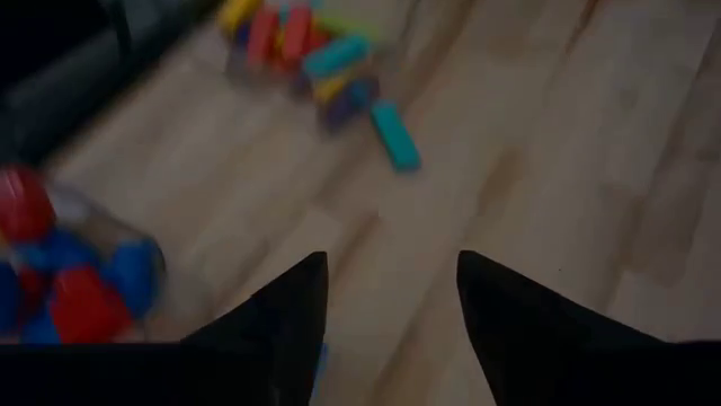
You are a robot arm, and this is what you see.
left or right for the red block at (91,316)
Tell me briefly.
Looks like left.
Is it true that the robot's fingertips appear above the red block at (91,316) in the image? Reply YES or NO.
YES.
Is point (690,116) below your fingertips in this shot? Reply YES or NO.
NO.
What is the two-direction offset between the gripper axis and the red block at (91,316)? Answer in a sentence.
It's 7.8 inches left and 4.0 inches down in the gripper's frame.
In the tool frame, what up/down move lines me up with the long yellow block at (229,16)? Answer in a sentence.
Shift 4.7 inches up.
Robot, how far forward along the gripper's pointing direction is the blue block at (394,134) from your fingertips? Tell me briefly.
10.7 inches along the approach axis.
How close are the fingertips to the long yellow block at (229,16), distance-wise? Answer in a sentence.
I'd put it at 16.6 inches.
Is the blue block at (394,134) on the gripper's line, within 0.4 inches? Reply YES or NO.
NO
